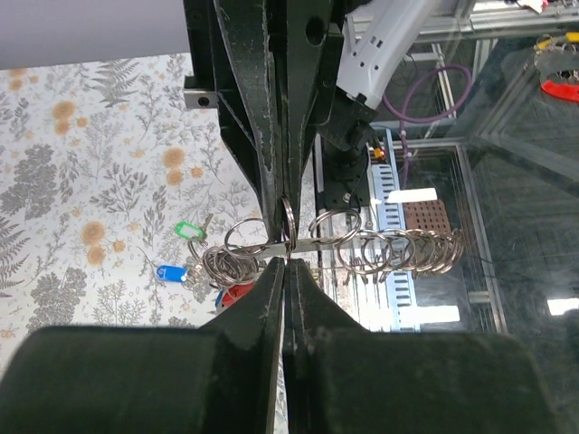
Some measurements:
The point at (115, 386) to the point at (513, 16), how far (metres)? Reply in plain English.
The point at (513, 16) lies at a distance from the point at (115, 386) of about 0.882 meters.

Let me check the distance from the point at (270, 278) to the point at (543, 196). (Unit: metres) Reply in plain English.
Between the point at (270, 278) and the point at (543, 196), the distance is 0.577 meters.

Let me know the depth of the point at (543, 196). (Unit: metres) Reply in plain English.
Along the camera's viewing axis, the point at (543, 196) is 0.533 meters out.

